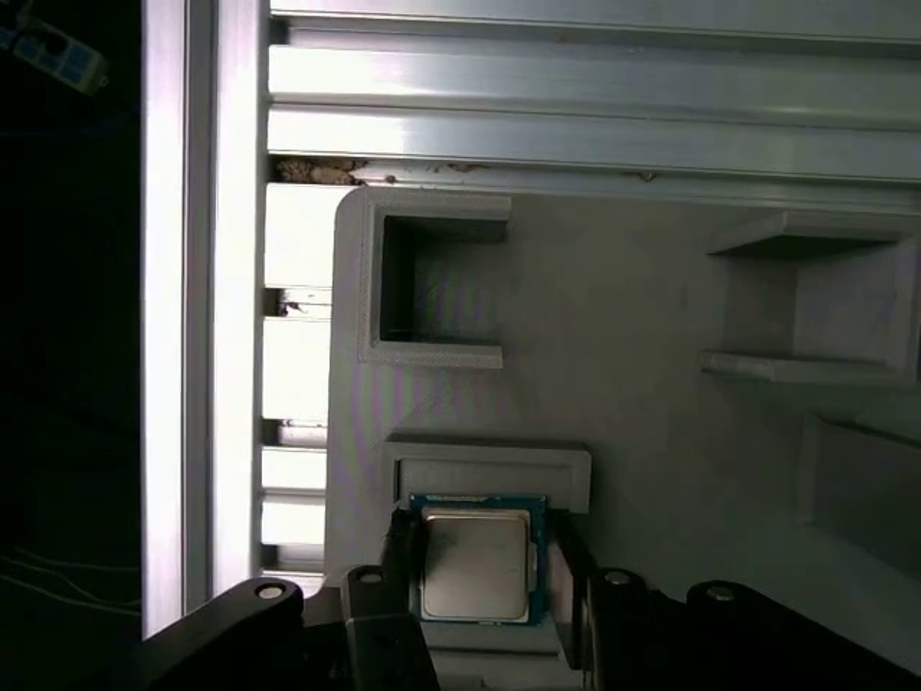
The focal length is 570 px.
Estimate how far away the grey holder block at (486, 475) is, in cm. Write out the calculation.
True span ≈ 5.6 cm
Edges: (387, 473), (590, 479)
Apparent span = √((590 − 387)² + (479 − 473)²) = 203 px
Depth = focal length × true span ÷ apparent span = 570 × 5.6 ÷ 203 = 15.7 cm
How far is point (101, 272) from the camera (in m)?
0.998
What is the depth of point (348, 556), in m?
0.170
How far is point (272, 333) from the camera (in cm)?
17.2
